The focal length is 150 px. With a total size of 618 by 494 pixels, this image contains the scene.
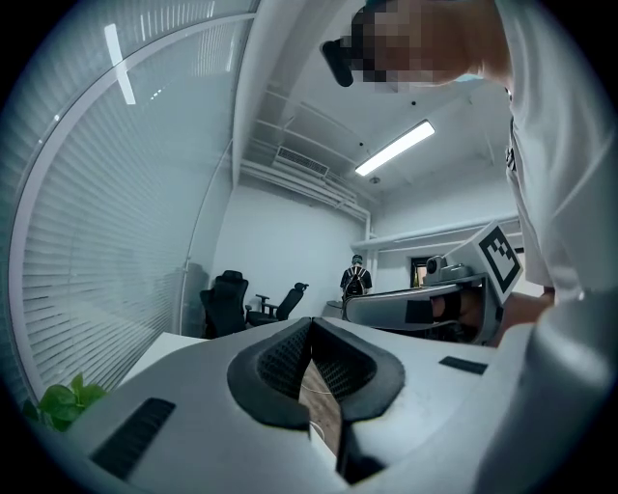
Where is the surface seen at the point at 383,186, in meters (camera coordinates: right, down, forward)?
(1.677, -1.325, 2.876)

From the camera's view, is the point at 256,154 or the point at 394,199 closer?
the point at 256,154

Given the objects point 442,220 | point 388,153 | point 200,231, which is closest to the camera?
point 200,231

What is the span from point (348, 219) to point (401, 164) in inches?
65.71

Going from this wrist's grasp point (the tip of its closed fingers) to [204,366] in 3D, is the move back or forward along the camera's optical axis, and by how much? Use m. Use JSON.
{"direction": "back", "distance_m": 0.063}

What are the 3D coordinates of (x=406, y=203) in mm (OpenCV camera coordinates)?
(2047, -906, 2639)

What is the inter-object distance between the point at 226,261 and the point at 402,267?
3275mm

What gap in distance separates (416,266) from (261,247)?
3159 millimetres

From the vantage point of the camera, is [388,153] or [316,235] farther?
[316,235]

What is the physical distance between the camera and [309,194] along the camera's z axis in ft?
8.816

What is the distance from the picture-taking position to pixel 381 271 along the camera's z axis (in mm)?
2980

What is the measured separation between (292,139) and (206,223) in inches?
79.39

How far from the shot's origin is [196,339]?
60.8 centimetres

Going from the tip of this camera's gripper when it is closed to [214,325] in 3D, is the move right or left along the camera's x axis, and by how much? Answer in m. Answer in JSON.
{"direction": "left", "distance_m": 0.862}

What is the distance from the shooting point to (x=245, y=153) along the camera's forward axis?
215.5 cm

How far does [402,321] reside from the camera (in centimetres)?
9.5

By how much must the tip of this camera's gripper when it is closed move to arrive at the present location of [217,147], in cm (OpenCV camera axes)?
(-74.7, -86.7, 82.7)

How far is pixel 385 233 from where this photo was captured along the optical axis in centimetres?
295.5

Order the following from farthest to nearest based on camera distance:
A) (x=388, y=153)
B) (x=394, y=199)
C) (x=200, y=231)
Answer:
(x=394, y=199)
(x=388, y=153)
(x=200, y=231)

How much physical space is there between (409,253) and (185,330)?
3.579m

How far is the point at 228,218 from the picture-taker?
2269 millimetres

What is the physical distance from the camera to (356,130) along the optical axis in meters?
1.862

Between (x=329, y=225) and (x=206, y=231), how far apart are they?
95.07 inches

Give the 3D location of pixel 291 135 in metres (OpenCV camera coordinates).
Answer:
(-0.289, -1.890, 2.112)

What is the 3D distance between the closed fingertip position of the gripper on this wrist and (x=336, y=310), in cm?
326.4

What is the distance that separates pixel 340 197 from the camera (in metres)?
2.781
